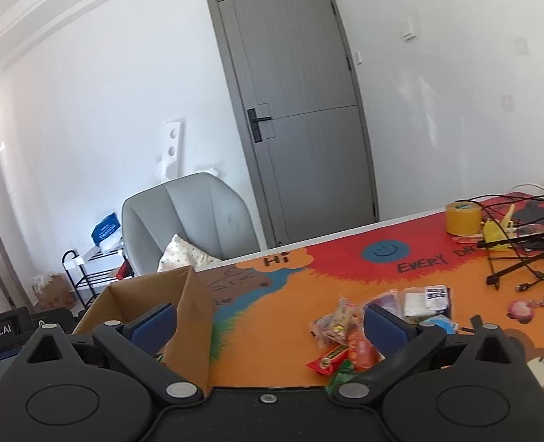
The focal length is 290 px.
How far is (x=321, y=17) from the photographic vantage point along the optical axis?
1668 millimetres

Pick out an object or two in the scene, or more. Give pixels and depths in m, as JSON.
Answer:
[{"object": "yellow tape roll", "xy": [464, 218], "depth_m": 0.479}, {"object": "stand", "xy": [519, 265], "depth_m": 0.339}]

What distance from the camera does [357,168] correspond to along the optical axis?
2014mm

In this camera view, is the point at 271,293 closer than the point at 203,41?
Yes

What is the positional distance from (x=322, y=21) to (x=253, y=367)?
2103 millimetres

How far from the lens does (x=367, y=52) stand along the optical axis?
1.50 metres

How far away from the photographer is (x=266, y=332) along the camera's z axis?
388 mm

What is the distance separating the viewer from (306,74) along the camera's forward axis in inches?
70.84

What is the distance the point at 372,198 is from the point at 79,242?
2.37 m

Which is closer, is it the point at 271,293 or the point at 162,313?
the point at 162,313

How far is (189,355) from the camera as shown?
0.898ft

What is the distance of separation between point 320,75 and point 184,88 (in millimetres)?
916

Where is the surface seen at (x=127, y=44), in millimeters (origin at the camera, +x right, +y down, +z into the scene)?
(-1020, -1272, 1637)

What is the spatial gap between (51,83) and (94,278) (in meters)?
1.68

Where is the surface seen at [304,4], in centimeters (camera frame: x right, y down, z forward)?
(22.9, -150.8, 163.1)

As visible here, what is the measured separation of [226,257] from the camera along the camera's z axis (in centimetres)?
107.1

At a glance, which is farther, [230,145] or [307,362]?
[230,145]

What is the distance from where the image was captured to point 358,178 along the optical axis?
6.678 ft
